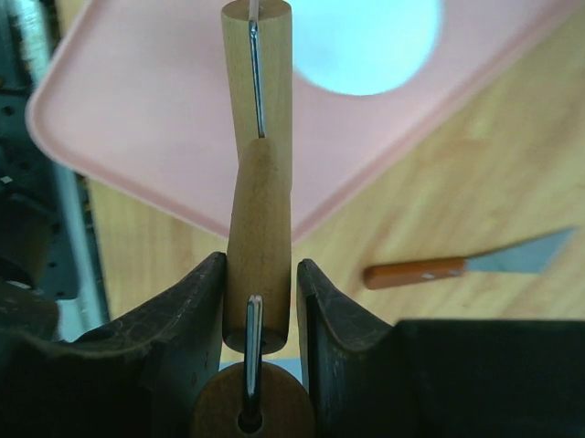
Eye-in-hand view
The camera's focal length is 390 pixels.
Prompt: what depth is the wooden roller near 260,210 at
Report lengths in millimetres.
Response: 143

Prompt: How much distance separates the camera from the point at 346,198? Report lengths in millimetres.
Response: 337

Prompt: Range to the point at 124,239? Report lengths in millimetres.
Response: 324

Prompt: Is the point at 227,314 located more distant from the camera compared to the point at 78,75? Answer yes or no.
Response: No.

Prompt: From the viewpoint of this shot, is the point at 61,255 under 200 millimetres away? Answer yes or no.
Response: No.

